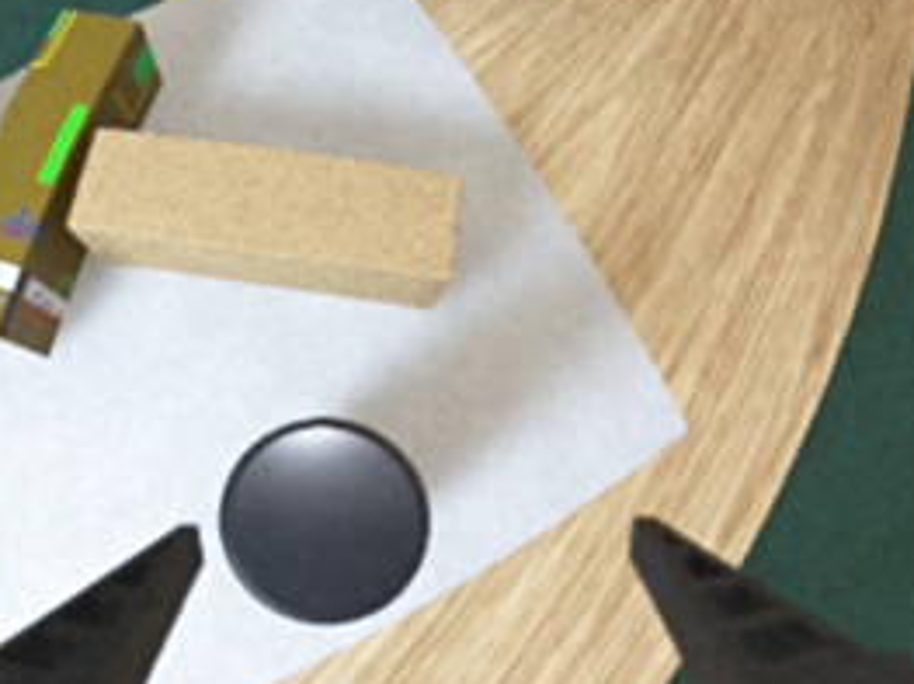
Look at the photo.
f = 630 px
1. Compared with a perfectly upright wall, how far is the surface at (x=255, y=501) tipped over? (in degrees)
90
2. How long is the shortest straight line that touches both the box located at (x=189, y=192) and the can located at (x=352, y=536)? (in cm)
7.1
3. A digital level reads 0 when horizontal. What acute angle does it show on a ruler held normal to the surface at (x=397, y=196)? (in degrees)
90
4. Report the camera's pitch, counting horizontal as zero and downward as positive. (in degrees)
74
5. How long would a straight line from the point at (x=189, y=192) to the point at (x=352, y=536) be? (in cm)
17.1
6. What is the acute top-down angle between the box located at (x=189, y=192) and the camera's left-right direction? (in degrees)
6
